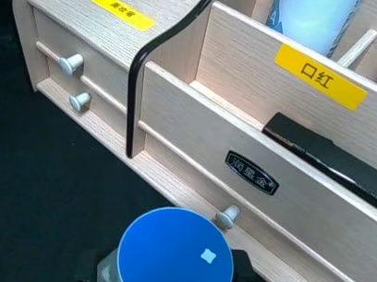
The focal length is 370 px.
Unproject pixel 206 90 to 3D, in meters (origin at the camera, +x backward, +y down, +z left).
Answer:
(-0.259, -0.035, -0.012)

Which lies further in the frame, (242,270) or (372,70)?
(372,70)

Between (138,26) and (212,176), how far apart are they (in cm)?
10.6

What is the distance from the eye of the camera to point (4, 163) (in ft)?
0.805

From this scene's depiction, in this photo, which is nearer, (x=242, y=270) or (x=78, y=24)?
(x=242, y=270)

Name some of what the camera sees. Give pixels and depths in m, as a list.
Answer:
- watermelon frost (173, 268): 0.164 m
- drawer knob (226, 217): 0.218 m

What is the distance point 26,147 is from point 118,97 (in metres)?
0.084

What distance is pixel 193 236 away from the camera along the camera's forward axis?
176 millimetres

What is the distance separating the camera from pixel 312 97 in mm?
209

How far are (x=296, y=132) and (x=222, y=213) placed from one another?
0.209 feet

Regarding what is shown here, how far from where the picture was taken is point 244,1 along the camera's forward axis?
253 millimetres

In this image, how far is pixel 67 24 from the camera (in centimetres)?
22.4

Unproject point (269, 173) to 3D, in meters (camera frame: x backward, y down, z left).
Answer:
(-0.182, 0.016, -0.039)

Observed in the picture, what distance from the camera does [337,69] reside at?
19.3cm

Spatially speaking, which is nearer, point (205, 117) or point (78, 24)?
point (205, 117)

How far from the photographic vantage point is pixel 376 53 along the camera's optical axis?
0.237 meters

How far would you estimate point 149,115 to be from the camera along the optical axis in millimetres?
222

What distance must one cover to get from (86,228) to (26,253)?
0.039 m
